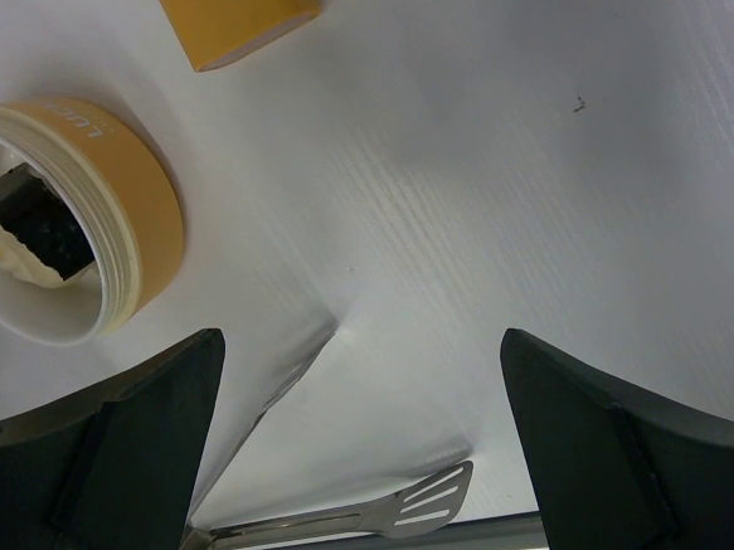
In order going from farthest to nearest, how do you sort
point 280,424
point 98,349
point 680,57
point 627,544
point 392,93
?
point 98,349, point 280,424, point 392,93, point 680,57, point 627,544

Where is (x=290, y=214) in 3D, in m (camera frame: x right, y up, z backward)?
(-0.036, 0.028, -0.233)

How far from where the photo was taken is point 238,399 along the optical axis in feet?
1.01

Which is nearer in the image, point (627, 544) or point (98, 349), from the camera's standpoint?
point (627, 544)

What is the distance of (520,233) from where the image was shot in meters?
0.20

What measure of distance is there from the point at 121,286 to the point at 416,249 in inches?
5.28

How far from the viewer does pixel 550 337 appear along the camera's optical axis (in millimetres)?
219

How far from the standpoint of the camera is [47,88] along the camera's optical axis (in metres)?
0.24

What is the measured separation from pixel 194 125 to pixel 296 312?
104 mm

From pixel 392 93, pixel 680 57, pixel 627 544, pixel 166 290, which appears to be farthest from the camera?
pixel 166 290

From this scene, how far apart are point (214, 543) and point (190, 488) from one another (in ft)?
1.05

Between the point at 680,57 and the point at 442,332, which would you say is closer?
the point at 680,57

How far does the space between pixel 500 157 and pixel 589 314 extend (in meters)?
0.08

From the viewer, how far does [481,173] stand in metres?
0.20

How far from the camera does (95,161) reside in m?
0.20

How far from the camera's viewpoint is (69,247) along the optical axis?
207mm

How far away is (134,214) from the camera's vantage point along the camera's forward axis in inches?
8.48

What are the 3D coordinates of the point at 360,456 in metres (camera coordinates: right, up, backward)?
(-0.004, -0.109, -0.296)

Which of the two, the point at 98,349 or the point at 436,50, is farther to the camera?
the point at 98,349

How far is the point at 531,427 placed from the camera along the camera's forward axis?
0.12 metres

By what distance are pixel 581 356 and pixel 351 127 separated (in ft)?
0.46

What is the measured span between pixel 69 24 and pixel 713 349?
0.31 metres

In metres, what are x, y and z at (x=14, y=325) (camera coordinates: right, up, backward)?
(-0.180, -0.026, -0.249)
